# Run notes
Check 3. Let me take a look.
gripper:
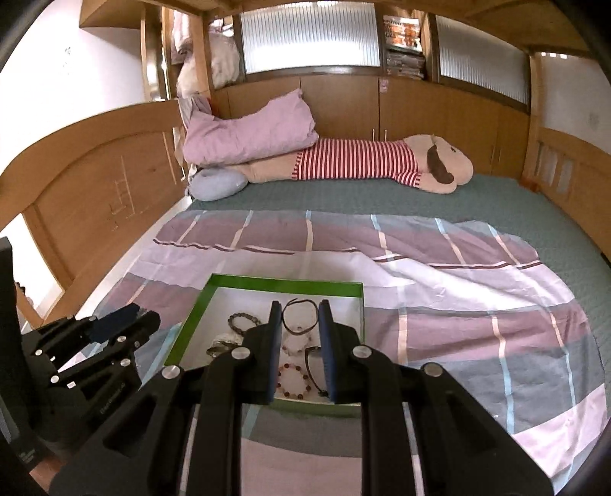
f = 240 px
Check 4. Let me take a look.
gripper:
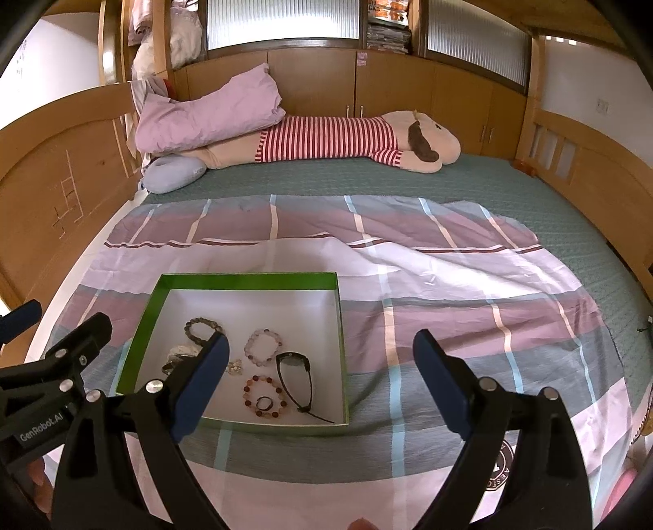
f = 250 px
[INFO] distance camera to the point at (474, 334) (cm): 33.8
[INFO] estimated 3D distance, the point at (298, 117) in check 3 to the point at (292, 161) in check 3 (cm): 18.7
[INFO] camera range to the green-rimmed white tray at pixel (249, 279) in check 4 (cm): 34.9
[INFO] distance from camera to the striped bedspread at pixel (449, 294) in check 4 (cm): 40.3
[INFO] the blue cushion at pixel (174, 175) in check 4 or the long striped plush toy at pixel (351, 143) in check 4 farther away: long striped plush toy
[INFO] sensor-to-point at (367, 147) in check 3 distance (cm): 92.7
